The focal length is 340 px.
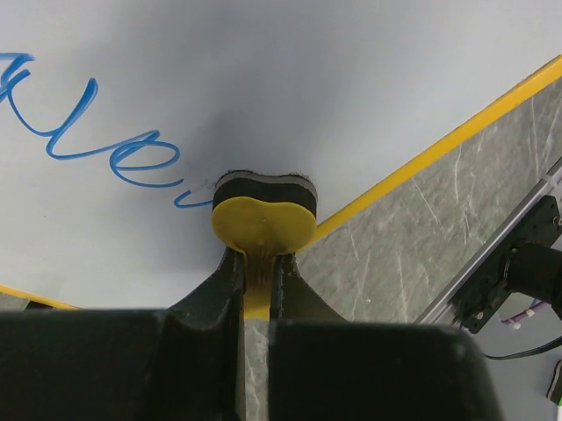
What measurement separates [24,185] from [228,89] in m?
0.083

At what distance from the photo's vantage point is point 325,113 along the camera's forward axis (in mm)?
112

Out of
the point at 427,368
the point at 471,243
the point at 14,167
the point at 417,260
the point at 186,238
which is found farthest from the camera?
the point at 471,243

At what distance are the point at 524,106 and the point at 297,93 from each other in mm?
404

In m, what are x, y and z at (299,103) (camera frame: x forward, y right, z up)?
(0.110, 0.006, 0.035)

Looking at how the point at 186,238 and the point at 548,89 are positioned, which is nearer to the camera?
the point at 186,238

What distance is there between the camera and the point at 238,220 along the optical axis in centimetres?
11.9

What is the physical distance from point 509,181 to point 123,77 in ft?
1.452

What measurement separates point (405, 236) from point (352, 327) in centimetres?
33.7

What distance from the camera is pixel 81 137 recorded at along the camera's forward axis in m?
0.115

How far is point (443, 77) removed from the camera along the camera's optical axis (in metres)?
0.102

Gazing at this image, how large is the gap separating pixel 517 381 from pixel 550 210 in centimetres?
26.8

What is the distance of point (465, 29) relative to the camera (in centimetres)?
9.5

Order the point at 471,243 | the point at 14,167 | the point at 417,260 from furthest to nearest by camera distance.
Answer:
the point at 471,243 → the point at 417,260 → the point at 14,167

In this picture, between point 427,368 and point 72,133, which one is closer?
point 427,368

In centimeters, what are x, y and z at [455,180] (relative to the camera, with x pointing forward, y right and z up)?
(36.5, 18.7, 3.5)

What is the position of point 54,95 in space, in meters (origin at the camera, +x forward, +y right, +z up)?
(0.107, -0.071, 0.037)

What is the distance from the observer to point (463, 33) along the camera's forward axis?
0.096 meters

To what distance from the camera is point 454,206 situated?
373mm

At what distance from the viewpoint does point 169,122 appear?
11.5 cm

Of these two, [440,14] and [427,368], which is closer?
[427,368]

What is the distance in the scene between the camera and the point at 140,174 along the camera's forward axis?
12.5 centimetres

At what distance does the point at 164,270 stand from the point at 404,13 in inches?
5.35
